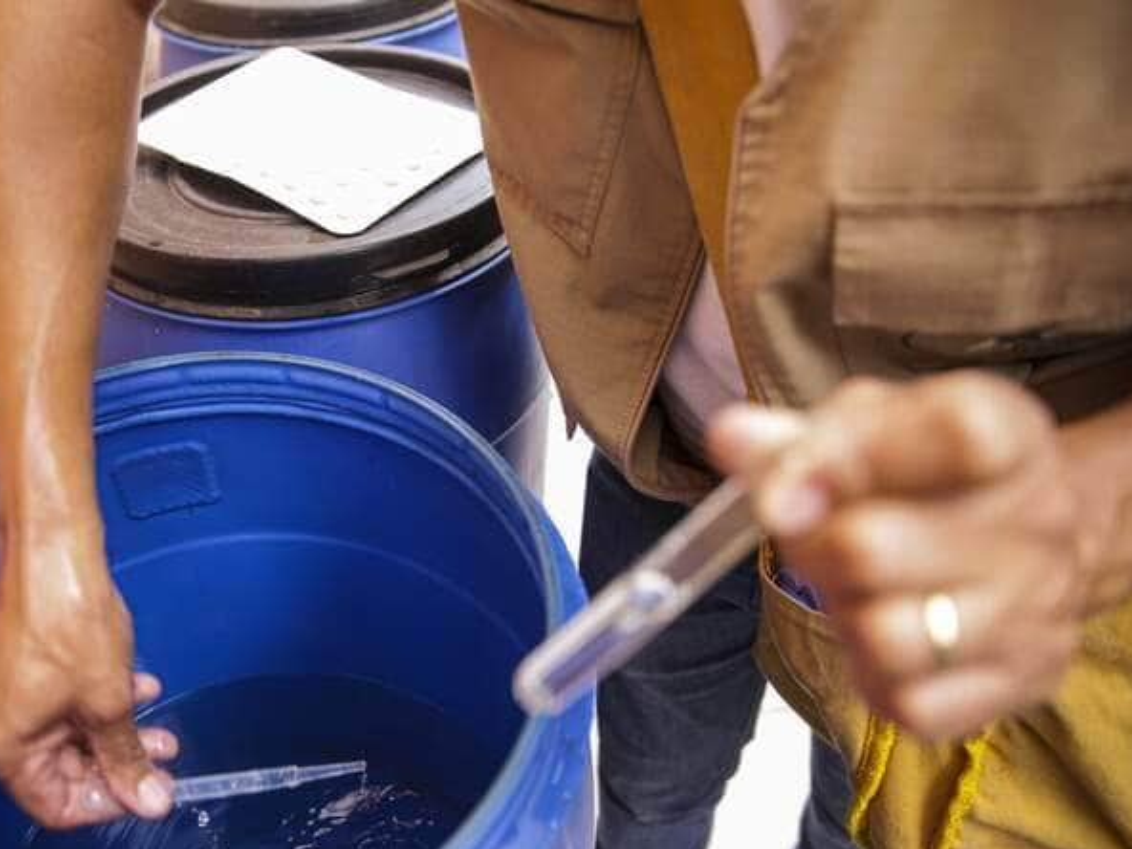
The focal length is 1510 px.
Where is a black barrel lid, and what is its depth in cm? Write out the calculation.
Position in the image: (287, 249)
Edge pixels: (115, 253), (490, 188)
Span in pixels = √((490 − 115)² + (253 − 188)²) = 381 px
True span ≈ 47.9 cm
Distance = focal length × true span ÷ span in pixels = 1510 × 47.9 ÷ 381 = 189.8 cm
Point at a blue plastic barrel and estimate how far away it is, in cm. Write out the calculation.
Position in the image: (337, 283)
Edge pixels: (127, 215), (536, 341)
Span in pixels = √((536 − 127)² + (341 − 215)²) = 428 px
True span ≈ 54.5 cm
Distance = focal length × true span ÷ span in pixels = 1510 × 54.5 ÷ 428 = 192.3 cm
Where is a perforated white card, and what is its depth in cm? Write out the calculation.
Position in the image: (316, 136)
Edge pixels: (144, 121), (473, 155)
Span in pixels = √((473 − 144)² + (155 − 121)²) = 331 px
True span ≈ 45.2 cm
Distance = focal length × true span ÷ span in pixels = 1510 × 45.2 ÷ 331 = 206.2 cm
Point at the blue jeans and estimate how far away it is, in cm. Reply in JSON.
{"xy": [695, 750], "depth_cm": 192.5}
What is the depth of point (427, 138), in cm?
206.5
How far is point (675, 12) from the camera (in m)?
1.285
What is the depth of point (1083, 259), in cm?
120.5
